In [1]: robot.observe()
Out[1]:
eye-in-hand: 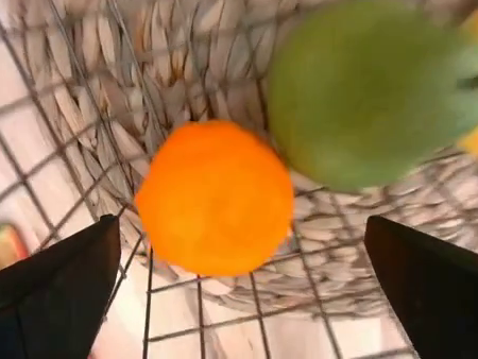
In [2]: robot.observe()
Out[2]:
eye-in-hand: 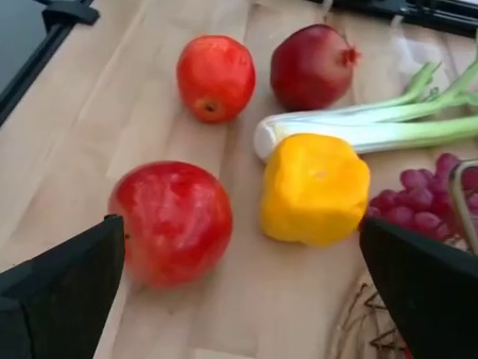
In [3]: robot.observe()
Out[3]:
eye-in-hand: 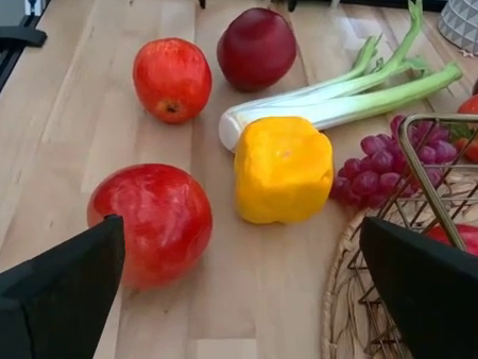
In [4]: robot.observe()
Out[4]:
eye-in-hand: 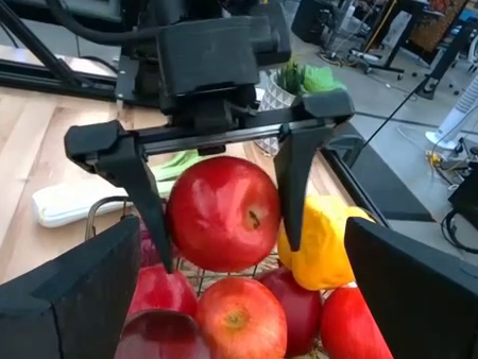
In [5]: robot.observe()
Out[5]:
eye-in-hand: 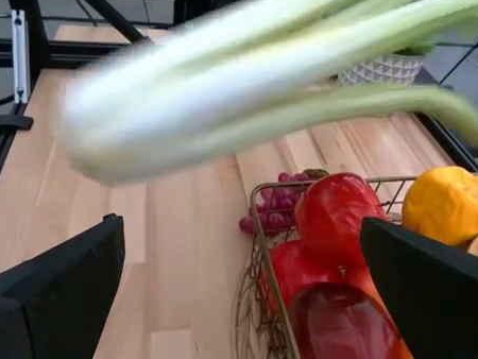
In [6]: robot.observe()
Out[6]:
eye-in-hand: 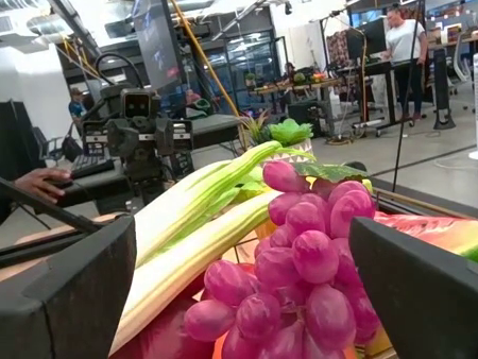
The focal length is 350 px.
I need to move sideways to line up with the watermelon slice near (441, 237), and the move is 99 millimetres right.
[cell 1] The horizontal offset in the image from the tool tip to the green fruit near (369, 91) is 43 millimetres right.
